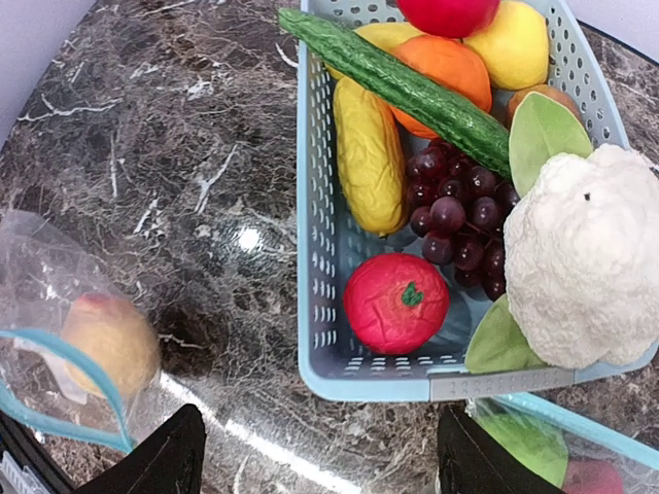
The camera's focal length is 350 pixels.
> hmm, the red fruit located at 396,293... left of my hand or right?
Right.
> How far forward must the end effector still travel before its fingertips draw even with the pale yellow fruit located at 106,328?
9.0 centimeters.
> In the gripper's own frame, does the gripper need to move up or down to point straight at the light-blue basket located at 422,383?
Down.
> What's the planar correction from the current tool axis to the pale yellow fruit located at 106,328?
13.8 centimeters to the left; 4.3 centimeters down.
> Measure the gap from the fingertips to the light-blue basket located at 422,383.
8.1 centimeters.
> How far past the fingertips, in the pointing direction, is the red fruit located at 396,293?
9.2 centimeters.
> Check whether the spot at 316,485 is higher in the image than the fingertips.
No.
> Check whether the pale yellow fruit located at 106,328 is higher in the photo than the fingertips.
Yes.
